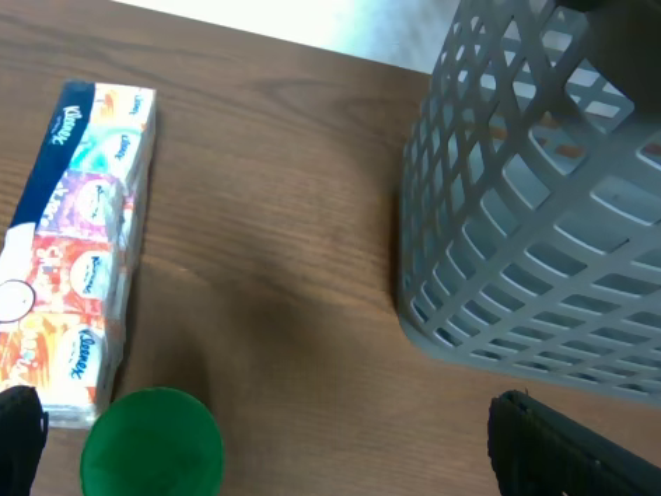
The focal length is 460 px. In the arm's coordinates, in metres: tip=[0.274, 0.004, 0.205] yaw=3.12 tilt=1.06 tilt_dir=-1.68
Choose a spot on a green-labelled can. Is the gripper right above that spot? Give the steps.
Green-labelled can: at (154, 447)
Going straight down, the gripper lands at: (215, 491)
Error right in the picture: about -0.029 m
Error up in the picture: about 0.017 m
Picture right, in the arm's axes = (cos(yaw), sin(yaw)) = (cos(3.12), sin(3.12)) = (-1.000, 0.022)
Picture up, in the arm's axes = (-sin(yaw), cos(yaw)) = (-0.022, -1.000)
Move = error right * picture right + error up * picture up = -0.029 * (-1.000, 0.022) + 0.017 * (-0.022, -1.000) = (0.029, -0.018) m
Target = tip + move = (0.274, 0.004) + (0.029, -0.018) = (0.303, -0.014) m
Distance to move = sqrt(0.029^2 + (-0.018)^2) = 0.034 m
Lined up (within 0.02 m)? 0.034 >= 0.02, so no
